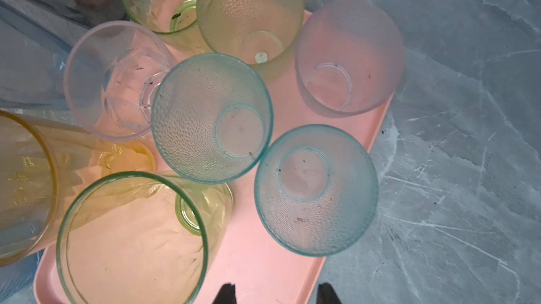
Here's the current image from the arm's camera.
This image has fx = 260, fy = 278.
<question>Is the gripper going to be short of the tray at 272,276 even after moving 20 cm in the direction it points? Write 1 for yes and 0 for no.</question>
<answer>0</answer>
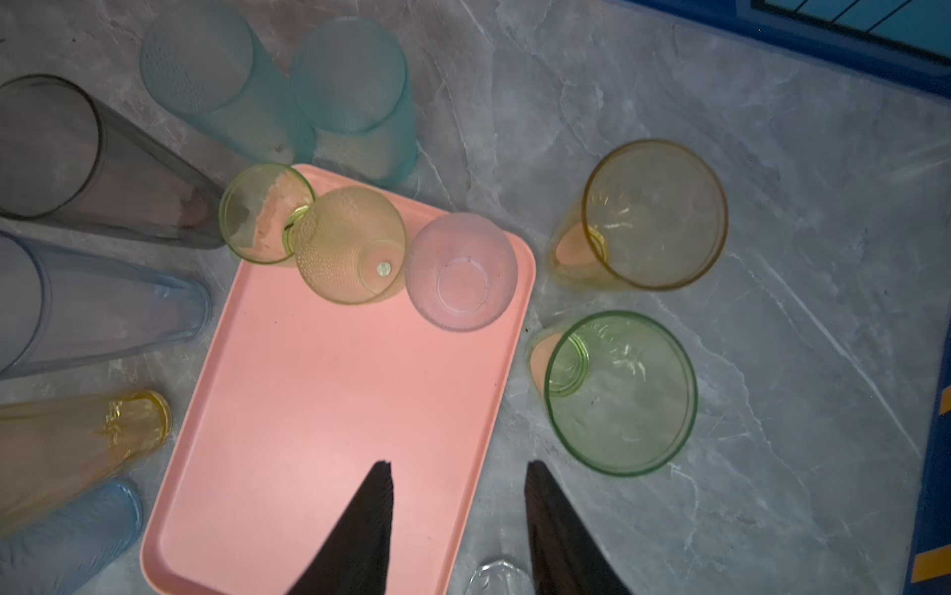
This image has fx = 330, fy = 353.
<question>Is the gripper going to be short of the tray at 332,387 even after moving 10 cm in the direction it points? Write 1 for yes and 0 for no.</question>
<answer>1</answer>
